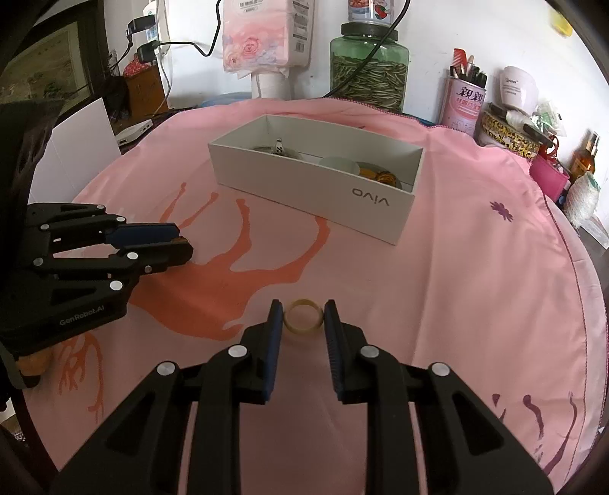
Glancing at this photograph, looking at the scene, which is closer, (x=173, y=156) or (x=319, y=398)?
(x=319, y=398)

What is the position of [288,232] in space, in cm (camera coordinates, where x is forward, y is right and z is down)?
(17.7, -1.0, -1.3)

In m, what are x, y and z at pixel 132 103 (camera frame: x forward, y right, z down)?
(1.517, -1.696, -1.455)

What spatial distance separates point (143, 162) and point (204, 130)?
4.59 inches

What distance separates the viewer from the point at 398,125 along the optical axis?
0.28 m

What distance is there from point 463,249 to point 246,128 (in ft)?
0.80

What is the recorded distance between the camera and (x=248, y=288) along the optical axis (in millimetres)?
146

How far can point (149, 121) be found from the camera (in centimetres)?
43.2

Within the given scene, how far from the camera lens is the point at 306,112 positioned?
28.6cm

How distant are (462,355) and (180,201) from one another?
10.57 inches

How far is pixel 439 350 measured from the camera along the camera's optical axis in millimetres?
111

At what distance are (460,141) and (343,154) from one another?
18.9 centimetres

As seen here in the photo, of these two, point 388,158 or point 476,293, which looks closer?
point 476,293

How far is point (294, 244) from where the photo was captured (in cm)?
16.9

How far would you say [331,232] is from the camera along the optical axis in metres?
0.17

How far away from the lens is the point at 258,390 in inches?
2.49

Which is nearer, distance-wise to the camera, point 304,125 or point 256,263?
point 256,263
